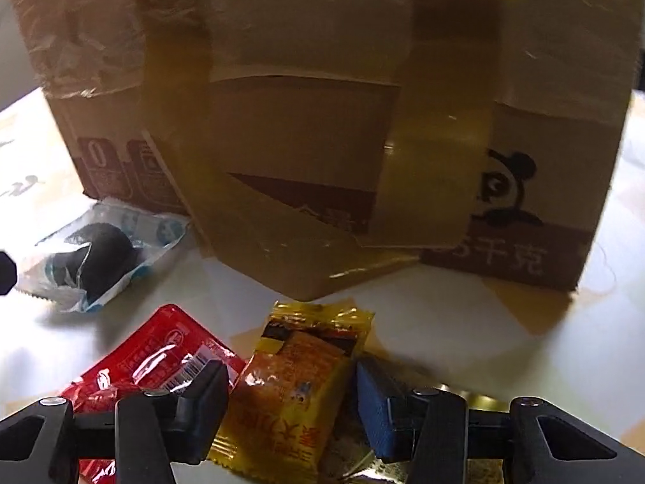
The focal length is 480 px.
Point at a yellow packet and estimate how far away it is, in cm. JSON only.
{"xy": [287, 397], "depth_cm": 12.7}
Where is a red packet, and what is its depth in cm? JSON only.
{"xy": [170, 348], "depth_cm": 16.3}
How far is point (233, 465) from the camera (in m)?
0.13
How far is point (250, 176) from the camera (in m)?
0.21
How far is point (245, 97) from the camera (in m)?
0.18
